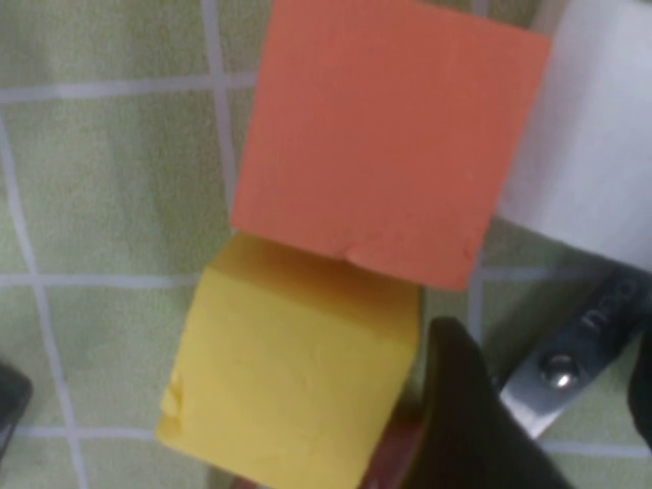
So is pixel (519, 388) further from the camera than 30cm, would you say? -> No.
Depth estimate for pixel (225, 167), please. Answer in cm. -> Depth: 12.8cm.
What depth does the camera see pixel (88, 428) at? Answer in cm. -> I'd say 15.1cm.
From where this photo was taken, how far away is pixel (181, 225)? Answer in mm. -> 132mm from the camera.
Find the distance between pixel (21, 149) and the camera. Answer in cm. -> 13.2cm from the camera.
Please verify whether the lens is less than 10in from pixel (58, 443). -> Yes.
